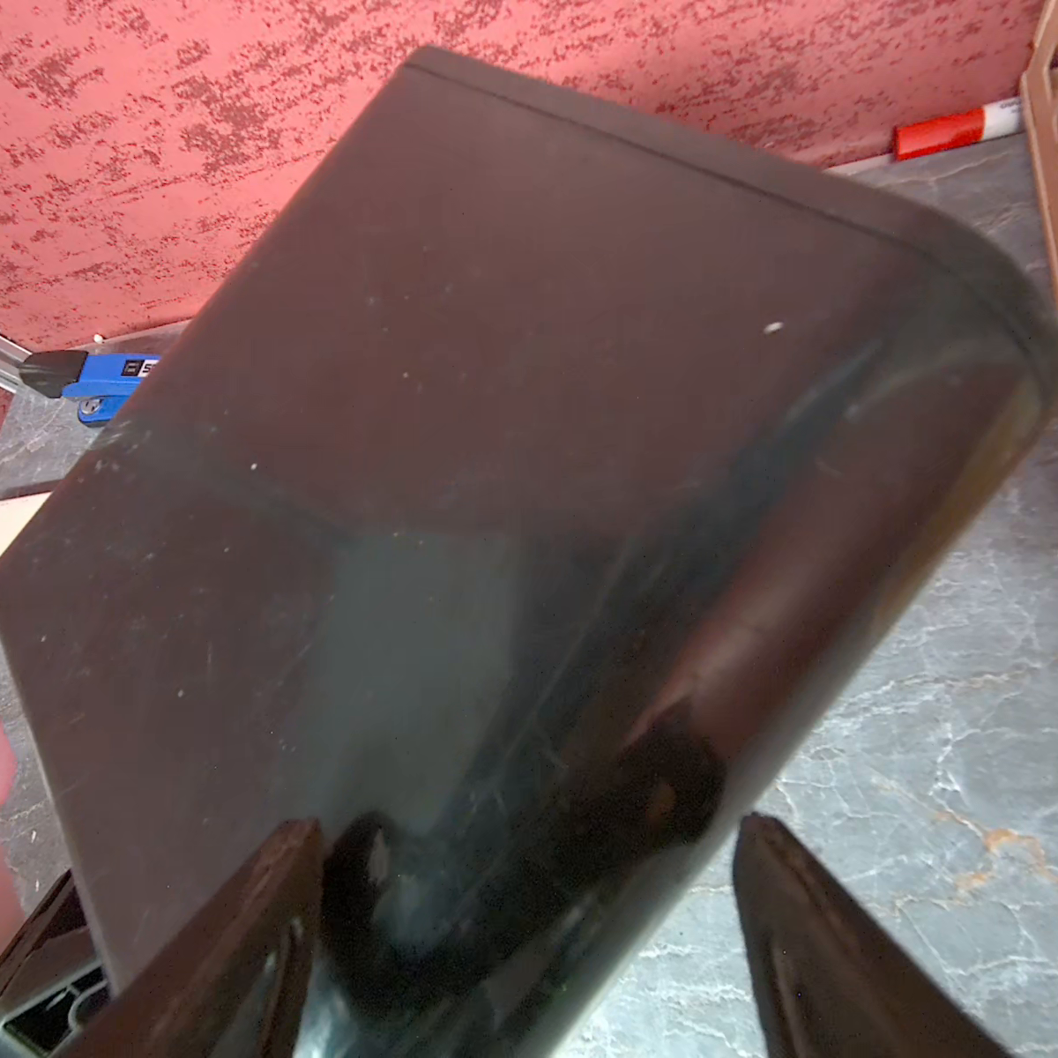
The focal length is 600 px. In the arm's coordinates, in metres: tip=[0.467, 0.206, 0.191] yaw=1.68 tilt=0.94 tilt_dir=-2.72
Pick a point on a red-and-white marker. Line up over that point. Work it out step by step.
Red-and-white marker: at (987, 122)
Where the gripper would land: (525, 856)
Offset right in the picture: about 0.175 m
Offset up in the picture: about 0.295 m
Picture right, in the arm's axes = (cos(yaw), sin(yaw)) = (cos(1.68), sin(1.68)) = (-0.109, 0.994)
Picture up, in the arm's axes = (-sin(yaw), cos(yaw)) = (-0.994, -0.109)
Move = offset right * picture right + offset up * picture up = 0.175 * (-0.109, 0.994) + 0.295 * (-0.994, -0.109) = (-0.312, 0.142) m
Target = tip + move = (0.467, 0.206) + (-0.312, 0.142) = (0.155, 0.348) m
Distance to move = sqrt((-0.312)^2 + 0.142^2) = 0.343 m
Lined up before the move (within 0.02 m)? 0.343 >= 0.02, so no
